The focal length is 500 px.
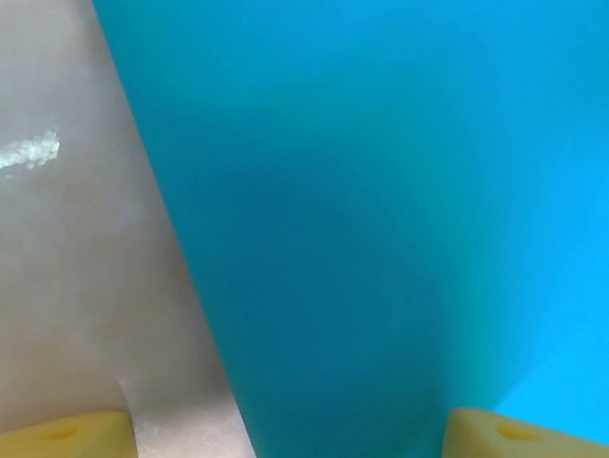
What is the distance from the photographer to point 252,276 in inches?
3.06

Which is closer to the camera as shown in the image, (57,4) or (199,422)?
(57,4)

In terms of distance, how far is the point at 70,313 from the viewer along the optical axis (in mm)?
81

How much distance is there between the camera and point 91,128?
0.07 m

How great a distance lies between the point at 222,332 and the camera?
83mm

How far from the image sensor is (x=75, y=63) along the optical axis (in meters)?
0.07

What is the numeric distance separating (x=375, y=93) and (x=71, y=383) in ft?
0.23

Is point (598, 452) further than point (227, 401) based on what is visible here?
No

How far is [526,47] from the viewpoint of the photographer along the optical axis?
0.09 metres

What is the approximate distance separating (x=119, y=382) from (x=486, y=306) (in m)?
0.07

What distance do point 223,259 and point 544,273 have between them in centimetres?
6.3

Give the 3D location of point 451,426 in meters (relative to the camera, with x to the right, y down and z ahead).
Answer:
(0.026, 0.035, 0.089)

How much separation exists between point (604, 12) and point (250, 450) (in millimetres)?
103

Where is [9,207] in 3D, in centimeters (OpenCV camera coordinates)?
(-4.5, -0.3, 7.4)

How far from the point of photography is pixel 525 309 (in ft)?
0.32

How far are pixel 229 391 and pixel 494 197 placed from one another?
0.197ft

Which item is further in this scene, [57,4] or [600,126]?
[600,126]

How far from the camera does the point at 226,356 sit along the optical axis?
85 mm

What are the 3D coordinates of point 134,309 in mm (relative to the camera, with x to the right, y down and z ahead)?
(-29, 14, 84)

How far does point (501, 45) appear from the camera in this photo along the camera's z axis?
83 mm

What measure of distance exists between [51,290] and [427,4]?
0.07m
